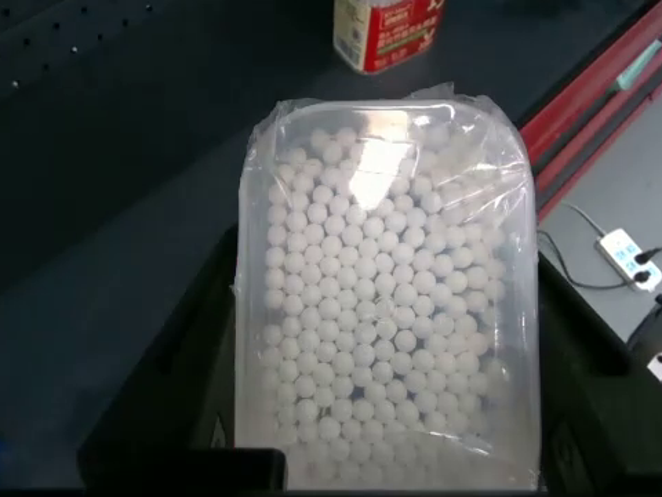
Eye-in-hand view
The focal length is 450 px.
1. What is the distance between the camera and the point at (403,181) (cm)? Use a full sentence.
The z-distance from the camera to the point at (403,181) is 11.4 cm.
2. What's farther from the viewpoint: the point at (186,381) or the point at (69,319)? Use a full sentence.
Given the point at (186,381) and the point at (69,319), the farther one from the lens is the point at (69,319).
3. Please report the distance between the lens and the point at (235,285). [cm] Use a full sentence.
The point at (235,285) lies at roughly 11.4 cm from the camera.
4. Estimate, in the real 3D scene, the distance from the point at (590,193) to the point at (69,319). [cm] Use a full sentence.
From the point at (590,193) to the point at (69,319) it is 146.3 cm.
